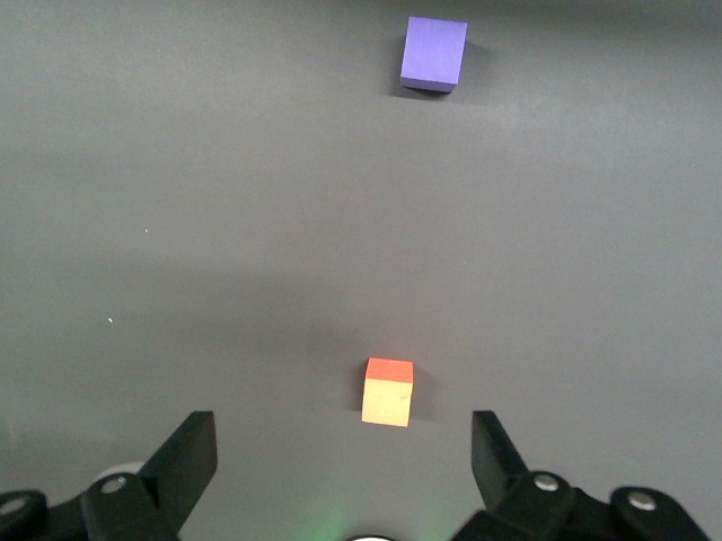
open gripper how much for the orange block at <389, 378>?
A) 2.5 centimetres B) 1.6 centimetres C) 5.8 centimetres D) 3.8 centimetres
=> C)
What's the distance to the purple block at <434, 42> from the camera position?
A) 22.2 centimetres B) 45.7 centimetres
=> B)
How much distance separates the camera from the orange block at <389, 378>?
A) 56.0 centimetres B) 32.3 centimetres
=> A)
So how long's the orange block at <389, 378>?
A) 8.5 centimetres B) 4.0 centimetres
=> A)
